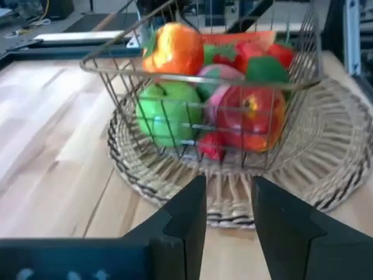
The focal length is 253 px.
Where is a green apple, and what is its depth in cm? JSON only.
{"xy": [169, 117], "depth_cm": 27.1}
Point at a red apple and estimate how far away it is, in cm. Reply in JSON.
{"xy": [255, 117], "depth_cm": 24.5}
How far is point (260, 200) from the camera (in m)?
0.090
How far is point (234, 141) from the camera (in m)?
0.270
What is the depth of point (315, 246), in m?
0.055
